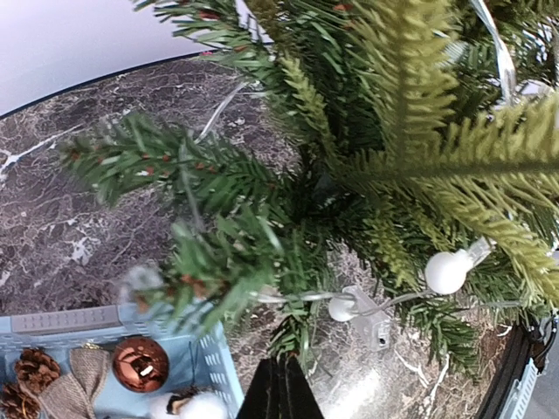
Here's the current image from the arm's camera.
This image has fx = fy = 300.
> Quick check: how far is the surface at (136, 353) from the surface at (56, 341)? Round it.
~7 centimetres
> Give me the depth of the surface at (332, 324). Round it.
It's roughly 29 centimetres from the lens.
> Say which is nearer to the lens: the surface at (195, 132) or the surface at (56, 341).
Closer: the surface at (56, 341)
> Camera distance of the surface at (136, 353)? Round it.
I'd estimate 19 centimetres.
